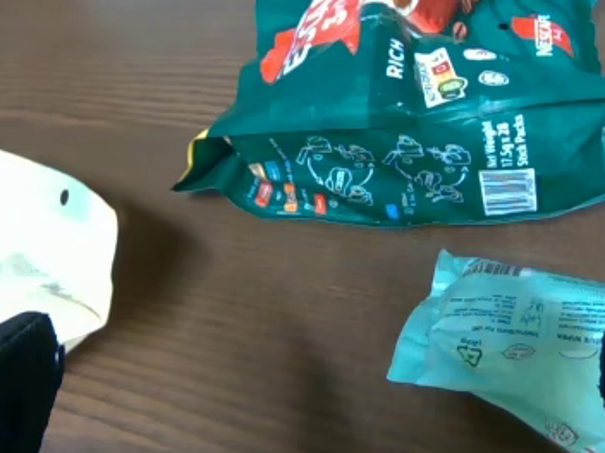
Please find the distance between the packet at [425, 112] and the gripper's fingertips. Around 15.1 centimeters.
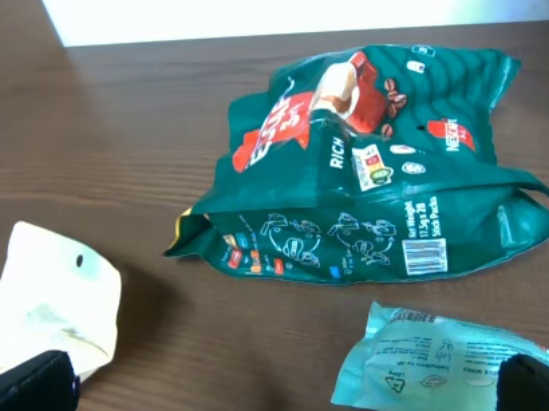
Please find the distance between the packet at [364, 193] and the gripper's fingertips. Around 15.1 centimeters.
